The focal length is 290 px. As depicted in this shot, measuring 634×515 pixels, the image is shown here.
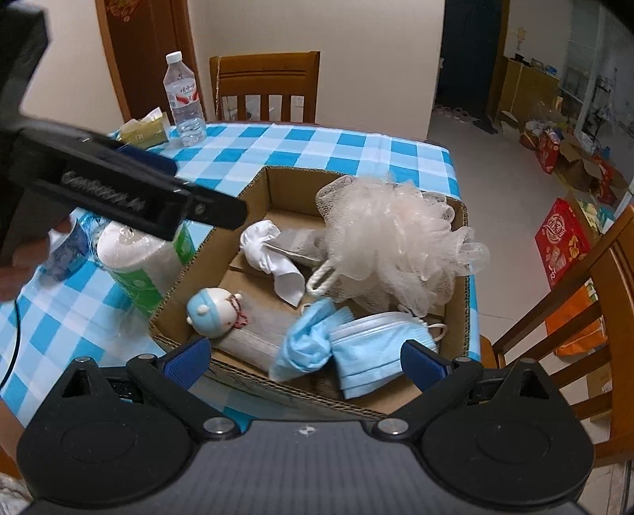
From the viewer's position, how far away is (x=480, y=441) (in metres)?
0.046

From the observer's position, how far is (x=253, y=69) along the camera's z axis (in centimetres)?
81.6

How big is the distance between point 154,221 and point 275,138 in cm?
53.7

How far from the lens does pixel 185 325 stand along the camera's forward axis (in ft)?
0.887

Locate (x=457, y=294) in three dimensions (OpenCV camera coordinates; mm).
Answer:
(140, 21, 251)

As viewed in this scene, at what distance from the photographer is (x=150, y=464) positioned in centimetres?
4.0

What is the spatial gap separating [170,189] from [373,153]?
0.494 m

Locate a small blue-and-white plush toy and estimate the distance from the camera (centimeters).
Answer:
(212, 313), 25.1 centimeters

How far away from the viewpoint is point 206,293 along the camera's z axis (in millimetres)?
259

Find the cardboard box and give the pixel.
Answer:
[460,222]

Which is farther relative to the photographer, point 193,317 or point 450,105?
point 450,105

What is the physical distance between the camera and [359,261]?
234 mm

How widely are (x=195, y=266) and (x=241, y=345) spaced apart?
0.089m

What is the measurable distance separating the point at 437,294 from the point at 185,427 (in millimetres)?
227

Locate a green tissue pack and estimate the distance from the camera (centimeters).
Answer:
[144, 130], 57.0 centimeters

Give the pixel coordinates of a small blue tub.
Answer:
[65,253]

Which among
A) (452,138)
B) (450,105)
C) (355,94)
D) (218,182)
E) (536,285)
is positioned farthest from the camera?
(450,105)

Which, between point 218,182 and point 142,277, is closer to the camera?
point 142,277

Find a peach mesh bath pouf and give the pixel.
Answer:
[396,237]

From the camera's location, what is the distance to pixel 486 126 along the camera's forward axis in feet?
8.284

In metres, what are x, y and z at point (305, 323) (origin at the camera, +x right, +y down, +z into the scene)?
(-0.002, 0.040, 0.230)

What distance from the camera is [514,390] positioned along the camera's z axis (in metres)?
0.062

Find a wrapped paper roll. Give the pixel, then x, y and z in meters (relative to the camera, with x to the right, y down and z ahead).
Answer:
(138, 257), at (-0.156, -0.014, 0.240)
